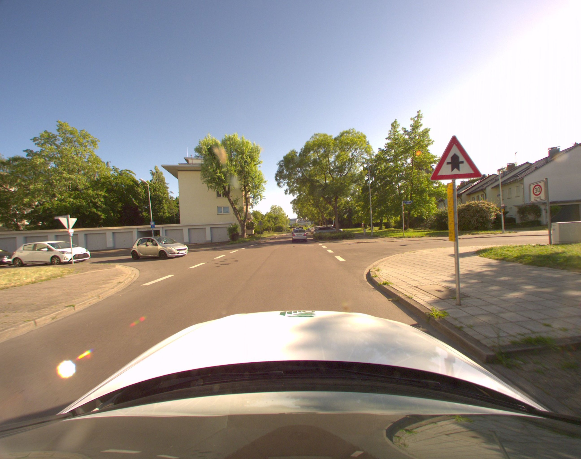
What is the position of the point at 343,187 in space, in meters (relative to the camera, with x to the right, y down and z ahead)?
(5.58, -4.57, 25.04)

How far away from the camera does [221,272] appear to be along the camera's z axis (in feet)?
26.8

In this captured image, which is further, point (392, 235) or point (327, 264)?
point (392, 235)

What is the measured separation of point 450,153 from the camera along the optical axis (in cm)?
370

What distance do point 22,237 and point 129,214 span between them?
11.0 metres

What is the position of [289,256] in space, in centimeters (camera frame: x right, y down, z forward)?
(-25, 152, 1176)

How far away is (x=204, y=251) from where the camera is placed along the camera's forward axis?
19128mm

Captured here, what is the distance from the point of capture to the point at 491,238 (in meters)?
15.4

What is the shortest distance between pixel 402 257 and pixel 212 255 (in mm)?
11528

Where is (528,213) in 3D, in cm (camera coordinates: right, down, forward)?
(2786, -180, 2592)

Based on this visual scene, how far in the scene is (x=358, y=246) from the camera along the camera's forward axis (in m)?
15.2

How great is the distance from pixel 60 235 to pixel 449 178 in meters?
39.3

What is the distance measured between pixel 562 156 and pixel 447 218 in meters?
18.4

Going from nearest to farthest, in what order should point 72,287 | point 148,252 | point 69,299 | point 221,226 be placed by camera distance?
point 69,299 → point 72,287 → point 148,252 → point 221,226

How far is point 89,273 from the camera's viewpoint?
9174 mm

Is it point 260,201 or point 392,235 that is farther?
point 260,201

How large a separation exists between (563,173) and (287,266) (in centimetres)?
3867

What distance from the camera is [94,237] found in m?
27.8

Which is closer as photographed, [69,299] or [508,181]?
[69,299]

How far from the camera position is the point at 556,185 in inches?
1063

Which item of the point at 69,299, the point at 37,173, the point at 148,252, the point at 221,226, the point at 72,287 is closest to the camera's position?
the point at 69,299

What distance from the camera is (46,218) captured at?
109 ft

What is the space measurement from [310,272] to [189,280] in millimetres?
4022
